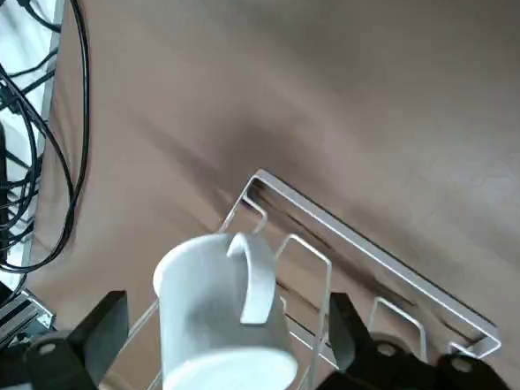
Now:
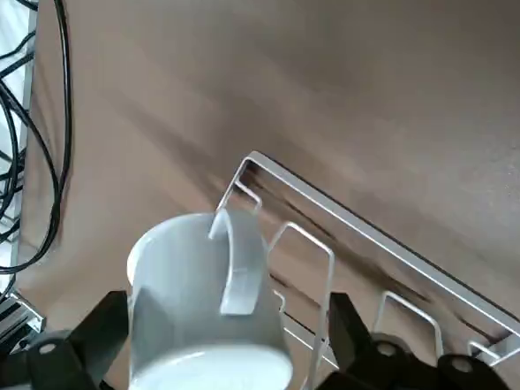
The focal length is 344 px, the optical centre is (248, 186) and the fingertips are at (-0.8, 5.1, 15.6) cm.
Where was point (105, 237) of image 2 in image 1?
[117, 242]
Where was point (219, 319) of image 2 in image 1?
[240, 330]
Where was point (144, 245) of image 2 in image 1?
[169, 262]
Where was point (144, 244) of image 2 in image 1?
[169, 262]
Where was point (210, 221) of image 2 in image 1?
[228, 242]
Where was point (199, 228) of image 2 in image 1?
[219, 248]
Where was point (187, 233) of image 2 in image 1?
[208, 253]
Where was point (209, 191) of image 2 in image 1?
[218, 204]
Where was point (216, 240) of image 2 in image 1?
[233, 259]
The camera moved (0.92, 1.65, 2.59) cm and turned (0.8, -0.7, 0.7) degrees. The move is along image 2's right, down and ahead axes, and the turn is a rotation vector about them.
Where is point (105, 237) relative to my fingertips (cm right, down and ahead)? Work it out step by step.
Same point in image 1: (117, 242)
Lens distortion: small
Corrected for the turn = (117, 242) rotated by (-0.8, 0.7, -0.7) degrees = (122, 248)
Parallax in x = 122 - 105 = 17 px
Pixels from centre = 122 - 248 = -126 px
Depth = (focal length * move right - pixels from centre * move ahead) / parallax = (344 * 0.92 - (-126) * 2.59) / 17 = (316.48 - (-326.34)) / 17 = 642.82 / 17 = 37.8 cm
Right of the camera ~ -15.9 cm
Down from the camera ~ 5.7 cm
From the fingertips = (right, down, depth) - fingertips = (-15.9, 5.7, 37.8) - (-0.8, 5.1, 15.6) = (-15.1, 0.6, 22.2) cm
Between the fingers? no
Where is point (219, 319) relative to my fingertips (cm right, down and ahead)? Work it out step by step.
Same point in image 1: (240, 330)
Lens distortion: small
Corrected for the turn = (240, 330) rotated by (-0.8, 0.7, -0.7) degrees = (246, 336)
Parallax in x = 246 - 219 = 27 px
Pixels from centre = 246 - 248 = -2 px
Depth = (focal length * move right - pixels from centre * move ahead) / parallax = (344 * 0.92 - (-2) * 2.59) / 27 = (316.48 - (-5.18)) / 27 = 321.66 / 27 = 11.9 cm
Right of the camera = (x - centre x) * depth / focal length = (219 - 248) * 11.9 / 344 = -1.0 cm
Down from the camera = (y - centre y) * depth / focal length = (319 - 186) * 11.9 / 344 = 4.6 cm
From the fingertips = (right, down, depth) - fingertips = (-1.0, 4.6, 11.9) - (-0.8, 5.1, 15.6) = (-0.2, -0.5, -3.7) cm
Between the fingers? maybe
